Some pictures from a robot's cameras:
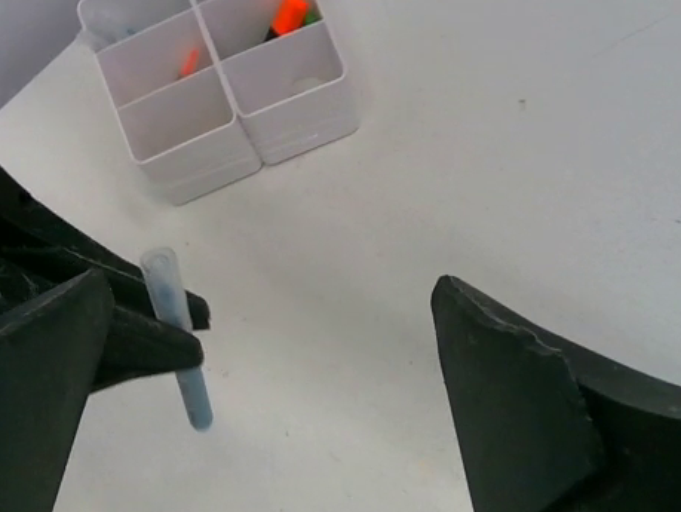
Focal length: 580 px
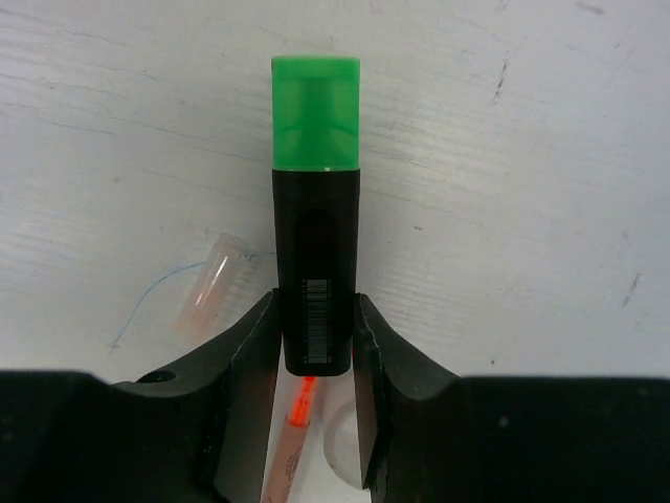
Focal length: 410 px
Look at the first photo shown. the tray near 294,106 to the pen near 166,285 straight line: 29.3 centimetres
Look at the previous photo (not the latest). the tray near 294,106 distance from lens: 46.1 centimetres
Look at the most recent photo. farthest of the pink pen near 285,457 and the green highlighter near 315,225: The pink pen
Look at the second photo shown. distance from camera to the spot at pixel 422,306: 17.0 centimetres
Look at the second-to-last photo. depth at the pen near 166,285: 20.0 centimetres
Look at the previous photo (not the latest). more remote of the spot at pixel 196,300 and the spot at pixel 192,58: The spot at pixel 192,58
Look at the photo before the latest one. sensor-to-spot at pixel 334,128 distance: 50.2 centimetres
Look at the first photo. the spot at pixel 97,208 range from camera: 54.0 centimetres
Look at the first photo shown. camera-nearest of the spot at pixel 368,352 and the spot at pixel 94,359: The spot at pixel 94,359
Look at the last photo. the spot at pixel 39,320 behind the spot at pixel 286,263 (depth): 3.8 centimetres
